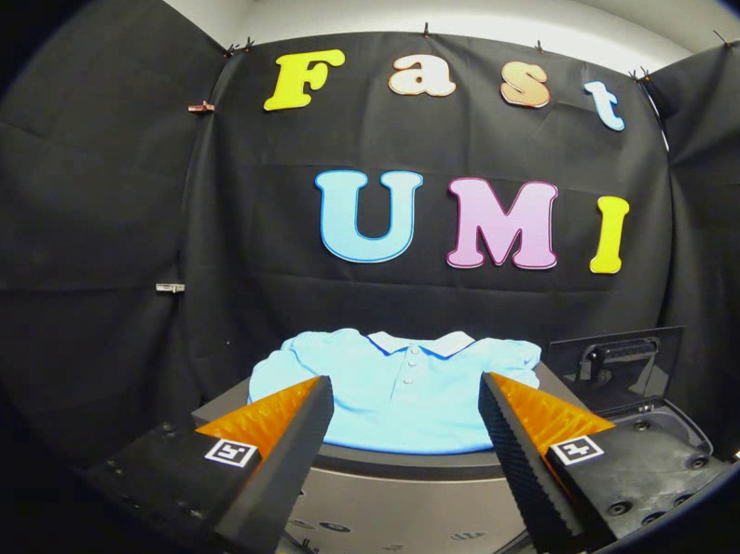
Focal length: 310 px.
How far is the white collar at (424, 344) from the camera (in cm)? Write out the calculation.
Physical size ≈ 13.8 cm
Edges: (375, 344), (470, 344)
Size in pixels = 470 − 375 = 95 px
Depth = focal length × physical size ÷ size in pixels = 310 × 13.8 ÷ 95 = 45.0 cm
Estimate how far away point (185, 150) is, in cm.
81.8
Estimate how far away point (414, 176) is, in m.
0.914
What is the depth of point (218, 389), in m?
0.902
